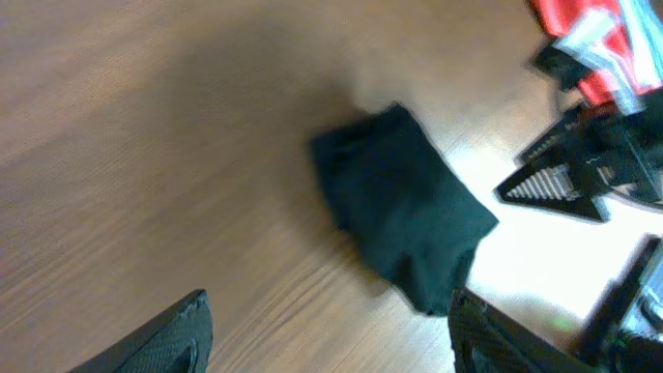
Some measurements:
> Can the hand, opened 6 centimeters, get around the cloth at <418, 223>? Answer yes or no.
No
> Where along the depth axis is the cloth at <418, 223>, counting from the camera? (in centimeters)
About 34.0 centimeters.
